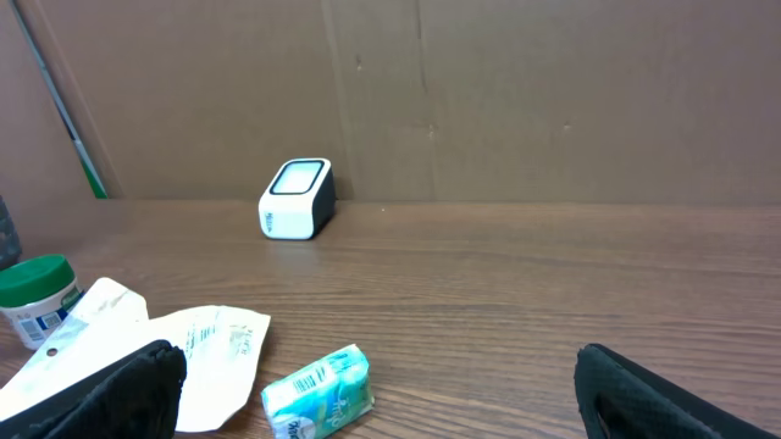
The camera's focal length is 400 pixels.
### Tell which is farther away: the teal pack near x=320, y=389 or the jar near x=34, y=299.
jar

### how wide is the scanner near x=297, y=198, more than 70 mm? Yes or no?
yes

